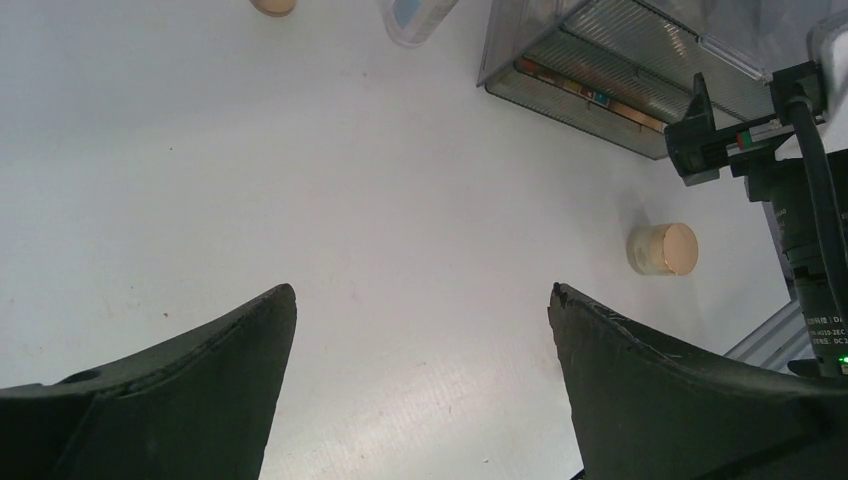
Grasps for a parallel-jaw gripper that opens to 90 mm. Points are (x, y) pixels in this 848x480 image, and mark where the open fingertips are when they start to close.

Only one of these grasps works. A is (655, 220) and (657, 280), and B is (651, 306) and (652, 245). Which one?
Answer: A

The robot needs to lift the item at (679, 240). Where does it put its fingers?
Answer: [[653, 216], [658, 284]]

